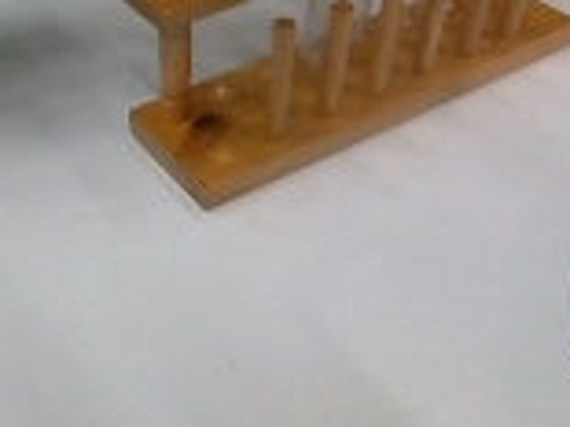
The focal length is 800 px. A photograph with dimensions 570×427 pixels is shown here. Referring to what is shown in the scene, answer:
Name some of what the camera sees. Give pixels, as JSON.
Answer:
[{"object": "rack", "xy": [351, 75]}]

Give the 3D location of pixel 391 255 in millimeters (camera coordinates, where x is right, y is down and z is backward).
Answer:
(40, 16, -344)

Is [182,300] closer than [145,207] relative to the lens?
Yes

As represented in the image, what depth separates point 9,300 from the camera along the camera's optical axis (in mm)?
309

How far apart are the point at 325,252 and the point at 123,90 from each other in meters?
0.148

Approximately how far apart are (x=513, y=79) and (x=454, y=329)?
174mm

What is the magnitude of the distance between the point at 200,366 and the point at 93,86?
18.7cm

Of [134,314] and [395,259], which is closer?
[134,314]

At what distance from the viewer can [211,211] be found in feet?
1.162

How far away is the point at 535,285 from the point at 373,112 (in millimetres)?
105

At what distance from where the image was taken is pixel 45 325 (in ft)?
0.987

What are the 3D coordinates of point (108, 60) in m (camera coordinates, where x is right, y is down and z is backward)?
(-0.098, -0.085, -0.436)

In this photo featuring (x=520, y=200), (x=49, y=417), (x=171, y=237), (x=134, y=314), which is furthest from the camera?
(x=520, y=200)

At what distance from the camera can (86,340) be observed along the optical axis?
0.298 metres

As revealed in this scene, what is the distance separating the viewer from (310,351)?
30.5 centimetres

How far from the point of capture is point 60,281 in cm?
31.8

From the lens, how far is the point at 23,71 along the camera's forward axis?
1.390ft

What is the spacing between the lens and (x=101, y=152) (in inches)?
14.87
